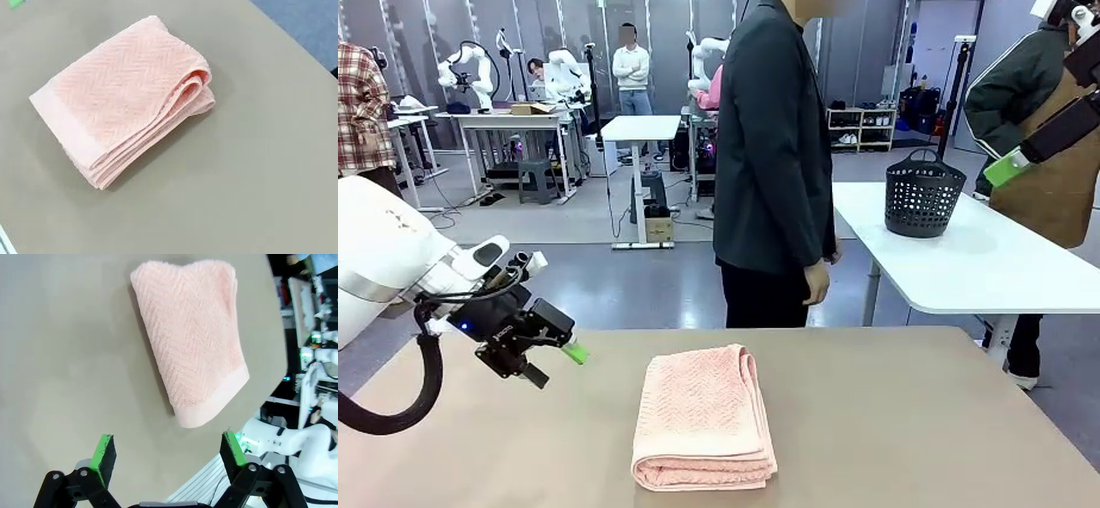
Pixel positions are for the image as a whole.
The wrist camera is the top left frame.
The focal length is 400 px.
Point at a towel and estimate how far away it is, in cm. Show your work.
Location: (126, 101)
Edges: (62, 145), (192, 48)
Size in the image = √((192 − 62)² + (145 − 48)²) = 162 px
True size ≈ 24.6 cm
Depth = focal length × true size ÷ size in the image = 400 × 24.6 ÷ 162 = 60.7 cm
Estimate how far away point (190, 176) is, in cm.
61.4
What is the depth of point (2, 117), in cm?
66.5
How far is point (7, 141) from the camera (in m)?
0.649
